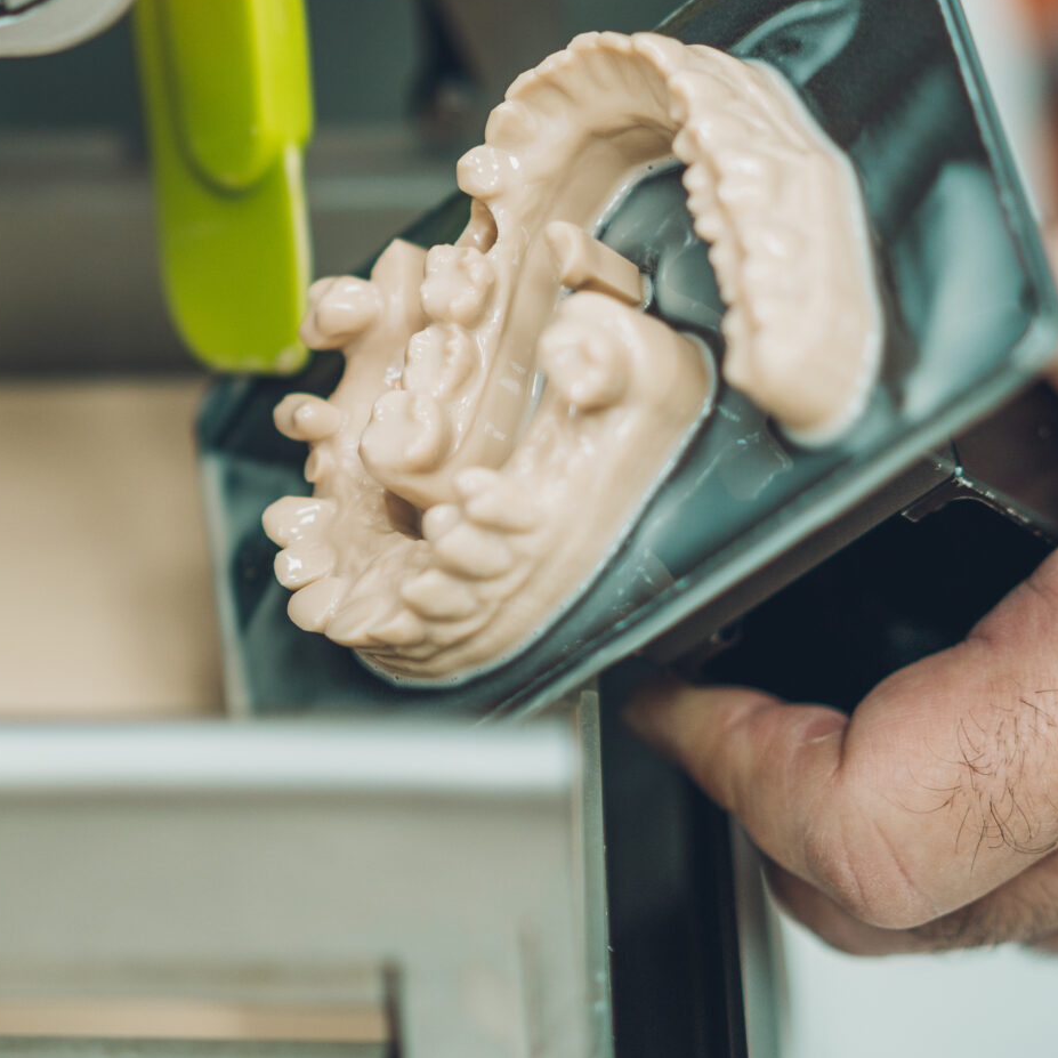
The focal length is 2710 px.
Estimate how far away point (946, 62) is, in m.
0.400
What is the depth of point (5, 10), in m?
0.441
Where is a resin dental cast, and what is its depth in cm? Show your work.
Position in the image: (560, 350)
Endpoints: (309, 629), (798, 99)
Size in pixels = sqrt((798 - 309)^2 + (629 - 99)^2) = 721 px
Actual size: about 11.1 cm
Distance from the camera = focal length * actual size / size in pixels = 2710 * 11.1 / 721 = 41.7 cm
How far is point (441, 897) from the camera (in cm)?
36.5
